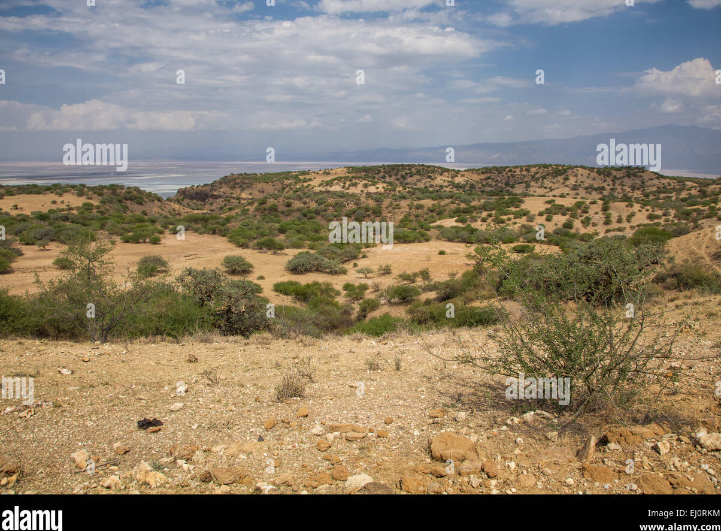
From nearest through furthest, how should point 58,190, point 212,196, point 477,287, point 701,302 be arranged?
point 701,302
point 477,287
point 58,190
point 212,196

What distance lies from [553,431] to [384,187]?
173ft

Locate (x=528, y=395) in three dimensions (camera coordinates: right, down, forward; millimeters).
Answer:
(2077, 1608, 4917)

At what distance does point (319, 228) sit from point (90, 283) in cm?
2697

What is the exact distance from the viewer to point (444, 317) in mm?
12819

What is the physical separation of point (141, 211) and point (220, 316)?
3999 cm

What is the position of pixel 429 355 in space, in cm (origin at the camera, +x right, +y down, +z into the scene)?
(131, 171, 755)

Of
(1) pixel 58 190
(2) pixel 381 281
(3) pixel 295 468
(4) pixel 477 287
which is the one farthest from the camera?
(1) pixel 58 190

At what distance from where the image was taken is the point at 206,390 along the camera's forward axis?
227 inches

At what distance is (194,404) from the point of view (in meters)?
5.31

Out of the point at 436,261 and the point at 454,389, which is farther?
the point at 436,261

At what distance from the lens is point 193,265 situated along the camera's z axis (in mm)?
20797

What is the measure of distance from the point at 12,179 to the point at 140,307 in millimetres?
61678

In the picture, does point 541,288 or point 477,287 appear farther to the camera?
point 477,287

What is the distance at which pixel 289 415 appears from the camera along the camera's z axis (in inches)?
198

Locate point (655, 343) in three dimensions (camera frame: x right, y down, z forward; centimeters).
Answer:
(320, 84, 430)

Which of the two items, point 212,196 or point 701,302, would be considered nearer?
point 701,302

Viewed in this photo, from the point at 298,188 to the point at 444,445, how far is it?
53.1 meters

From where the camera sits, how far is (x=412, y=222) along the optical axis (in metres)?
37.7

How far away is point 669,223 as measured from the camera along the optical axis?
91.5ft

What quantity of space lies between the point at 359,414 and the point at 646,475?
292 cm

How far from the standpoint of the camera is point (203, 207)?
196 feet

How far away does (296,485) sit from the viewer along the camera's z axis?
3.47 m
